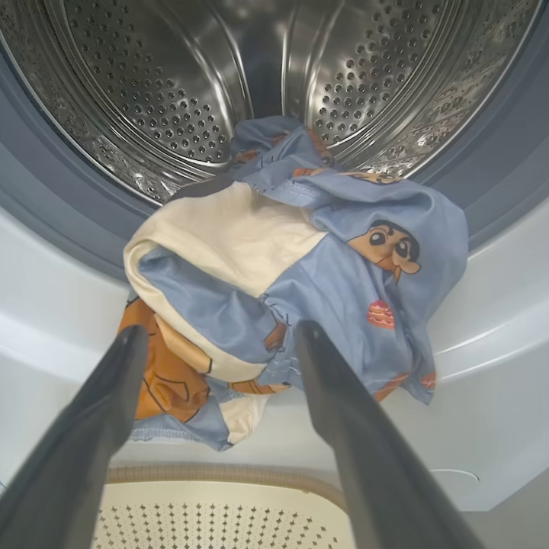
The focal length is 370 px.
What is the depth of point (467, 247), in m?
0.18
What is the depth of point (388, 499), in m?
0.06
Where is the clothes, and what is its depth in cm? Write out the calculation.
Location: (324, 297)
Opposite edges: (127, 276), (446, 295)
Size in the image = √((446 − 127)² + (295 − 276)²) = 320 px
Real size ≈ 15.8 cm
Distance from the camera = focal length × real size ÷ size in the image = 370 × 15.8 ÷ 320 = 18.3 cm
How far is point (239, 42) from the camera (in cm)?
41.4
